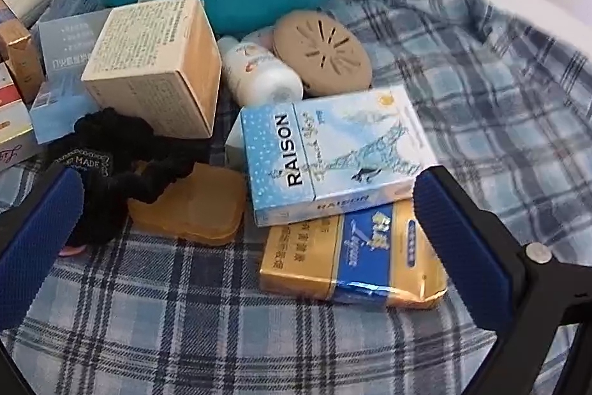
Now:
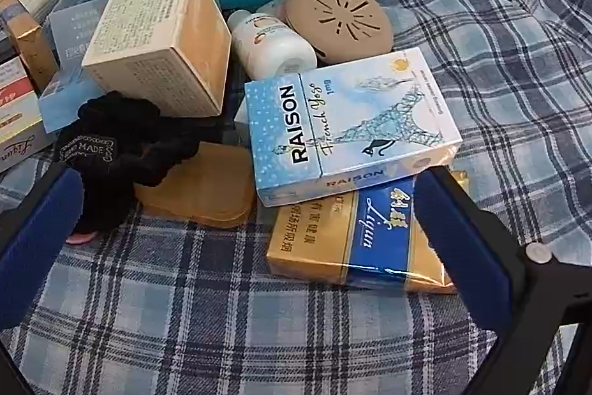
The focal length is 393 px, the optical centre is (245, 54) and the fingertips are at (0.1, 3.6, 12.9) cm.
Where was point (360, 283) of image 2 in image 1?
[345, 298]
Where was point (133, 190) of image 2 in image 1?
[126, 206]
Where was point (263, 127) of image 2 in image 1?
[259, 152]
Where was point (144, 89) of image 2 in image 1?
[141, 107]
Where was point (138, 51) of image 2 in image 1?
[142, 71]
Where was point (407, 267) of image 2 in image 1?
[389, 283]
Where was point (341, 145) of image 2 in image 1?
[332, 172]
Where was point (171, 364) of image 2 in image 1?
[165, 374]
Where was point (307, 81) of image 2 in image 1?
[300, 111]
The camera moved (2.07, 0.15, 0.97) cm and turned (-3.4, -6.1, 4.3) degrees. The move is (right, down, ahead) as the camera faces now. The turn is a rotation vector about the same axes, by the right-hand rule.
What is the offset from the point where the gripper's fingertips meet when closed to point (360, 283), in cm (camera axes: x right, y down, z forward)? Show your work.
Same point in image 1: (345, 298)
Lens distortion: too large to triangulate
Depth by eye ≈ 13.6 cm
Right of the camera ≈ 4.7 cm
Down from the camera ≈ 9.4 cm
From the fingertips = (right, down, depth) − fingertips = (4.7, 9.4, 13.6) − (0.1, 3.6, 12.9) = (4.6, 5.8, 0.7) cm
Between the fingers? no
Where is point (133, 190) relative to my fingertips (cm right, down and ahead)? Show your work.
Same point in image 1: (126, 206)
Lens distortion: noticeable, but triangulation still works here
Corrected for the turn = (126, 206) rotated by (3.4, 6.1, -4.3) degrees = (183, 183)
Shift in x = 183 − 133 = 50 px
Pixels from centre = 183 − 245 = -62 px
Depth = (focal length × move right − pixels from centre × move ahead) ÷ shift = (393 × 2.07 − (-62) × 0.97) ÷ 50 = (813.51 − (-60.14)) ÷ 50 = 873.65 ÷ 50 = 17.5 cm
Right of the camera ≈ -5.3 cm
Down from the camera ≈ 6.5 cm
From the fingertips = (right, down, depth) − fingertips = (-5.3, 6.5, 17.5) − (0.1, 3.6, 12.9) = (-5.4, 2.9, 4.6) cm
Between the fingers? no
